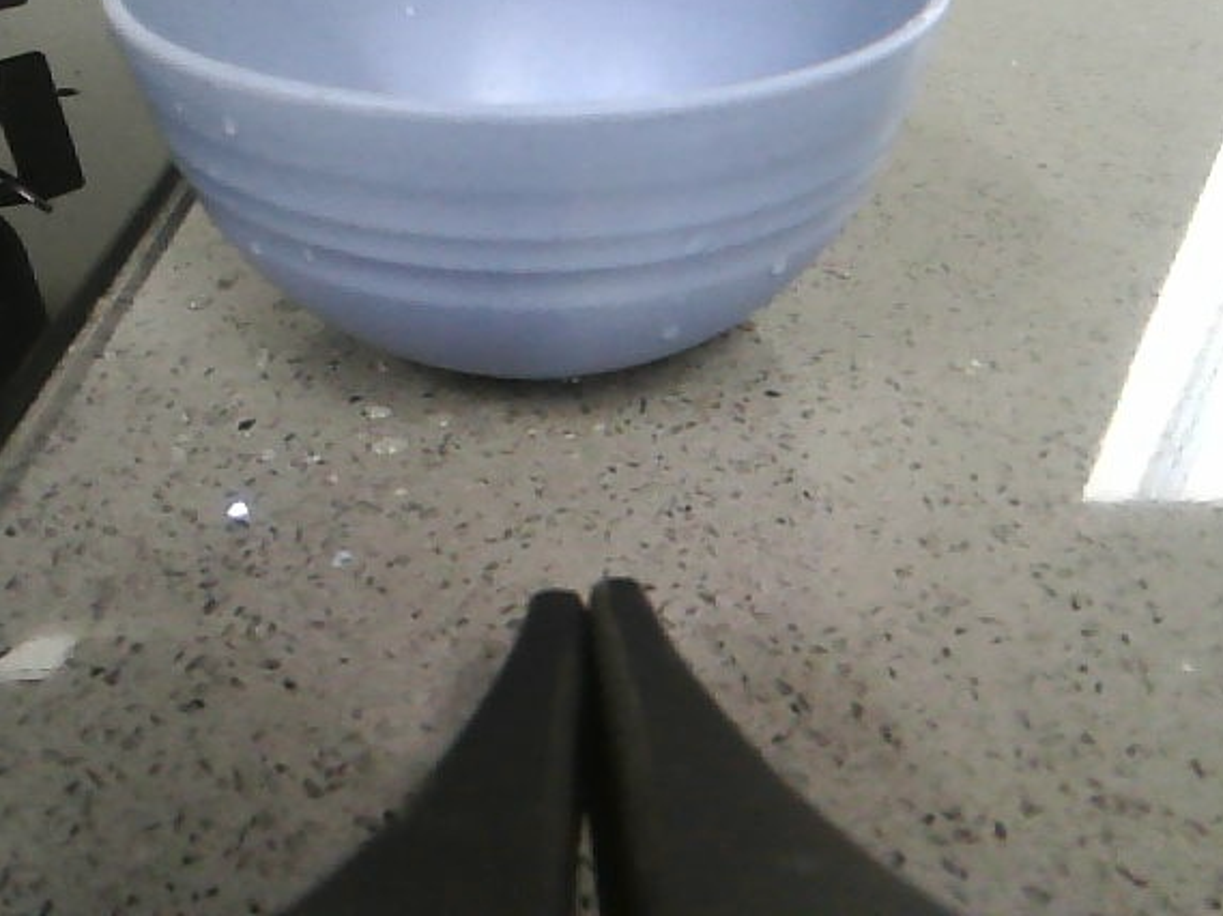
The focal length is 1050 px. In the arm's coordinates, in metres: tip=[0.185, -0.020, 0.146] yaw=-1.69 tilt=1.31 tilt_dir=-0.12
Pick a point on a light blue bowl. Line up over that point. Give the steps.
Light blue bowl: pixel (529, 142)
Where the gripper would land: (596, 832)
Offset right in the image ≈ -0.008 m
Offset up in the image ≈ 0.055 m
Image right, in the arm's axes = (cos(yaw), sin(yaw)) = (cos(-1.69), sin(-1.69)) = (-0.119, -0.993)
Image up, in the arm's axes = (-sin(yaw), cos(yaw)) = (0.993, -0.119)
Move = offset right × image right + offset up × image up = -0.008 × (-0.119, -0.993) + 0.055 × (0.993, -0.119) = (0.056, 0.001) m
Target = tip + move = (0.185, -0.020) + (0.056, 0.001) = (0.241, -0.019) m
Length of the move = √(0.056² + 0.001²) = 0.056 m
Lined up already (within 0.02 m)? 0.056 ≥ 0.02, so no
